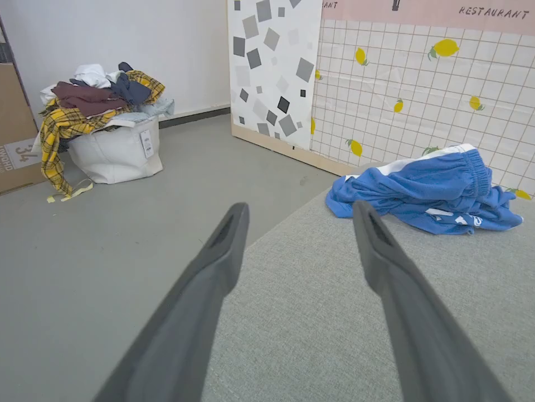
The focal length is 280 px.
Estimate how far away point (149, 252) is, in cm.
86.2
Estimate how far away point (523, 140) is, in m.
0.807
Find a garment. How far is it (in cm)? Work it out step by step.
Position in the image: (424, 193)
Edges: (419, 158), (426, 231)
Span in pixels = √((426 - 419)² + (231 - 158)²) = 73 px
True span ≈ 9.4 cm
Depth = focal length × true span / span in pixels = 280 × 9.4 / 73 = 36.1 cm
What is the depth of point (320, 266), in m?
0.307
